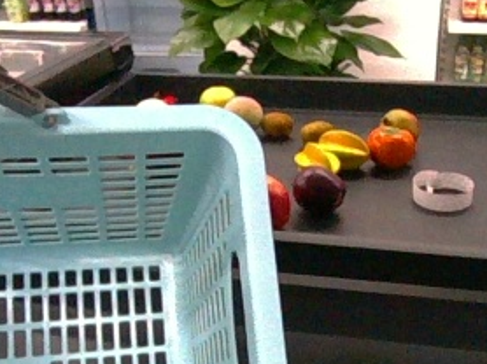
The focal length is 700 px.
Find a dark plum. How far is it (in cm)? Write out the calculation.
Location: (321, 191)
Opposite edges: (296, 174), (337, 207)
Apparent size = √((337 − 296)² + (207 − 174)²) = 53 px
Actual size ≈ 8.5 cm
Distance = focal length × actual size / apparent size = 700 × 8.5 / 53 = 112.3 cm
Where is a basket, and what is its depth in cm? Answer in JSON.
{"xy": [86, 298], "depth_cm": 57.9}
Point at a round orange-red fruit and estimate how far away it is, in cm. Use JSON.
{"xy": [391, 149], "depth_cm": 125.8}
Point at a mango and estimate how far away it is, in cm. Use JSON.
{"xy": [345, 149], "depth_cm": 125.3}
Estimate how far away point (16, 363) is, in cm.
55.5
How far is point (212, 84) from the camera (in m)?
1.594
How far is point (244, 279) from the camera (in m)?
0.431
